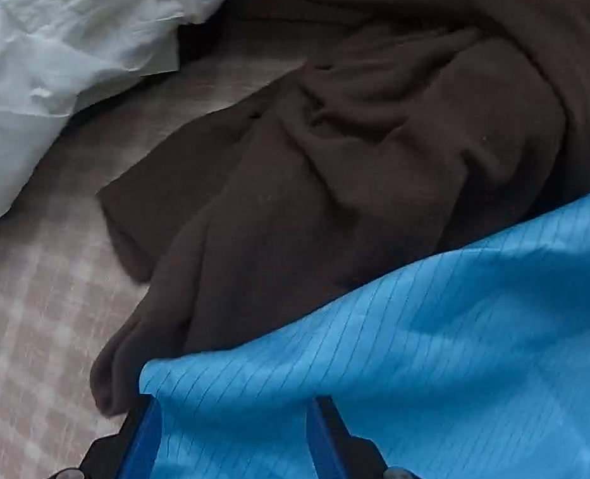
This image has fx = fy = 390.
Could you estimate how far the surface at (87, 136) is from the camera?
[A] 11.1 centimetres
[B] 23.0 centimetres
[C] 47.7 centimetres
[B] 23.0 centimetres

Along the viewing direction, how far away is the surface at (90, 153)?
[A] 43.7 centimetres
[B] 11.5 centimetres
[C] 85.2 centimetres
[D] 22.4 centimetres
[D] 22.4 centimetres

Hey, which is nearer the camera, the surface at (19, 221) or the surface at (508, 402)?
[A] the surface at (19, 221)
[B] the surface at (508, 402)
[B] the surface at (508, 402)

